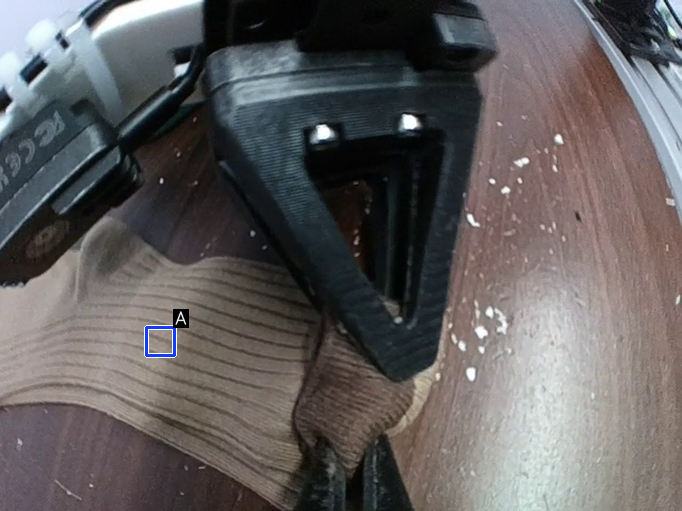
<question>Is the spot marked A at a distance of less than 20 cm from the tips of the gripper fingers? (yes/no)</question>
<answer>Yes.</answer>
